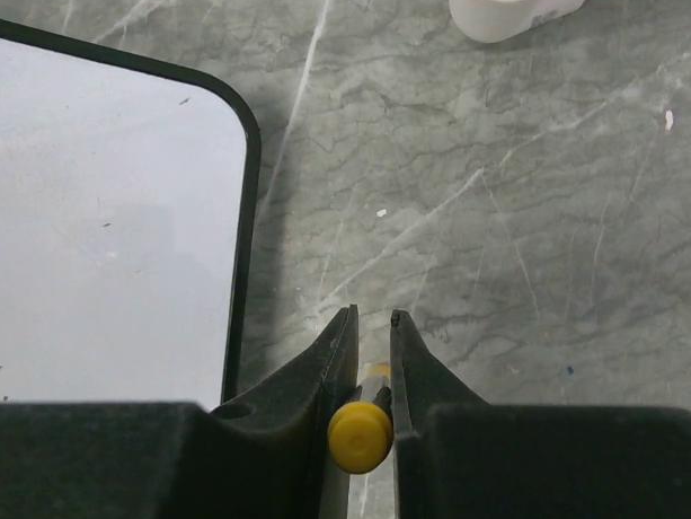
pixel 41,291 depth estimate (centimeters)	16.5
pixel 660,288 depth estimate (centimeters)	19.8
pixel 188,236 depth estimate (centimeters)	18.1
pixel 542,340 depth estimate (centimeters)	20.4
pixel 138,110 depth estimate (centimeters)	17.3
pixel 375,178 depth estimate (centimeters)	20.9
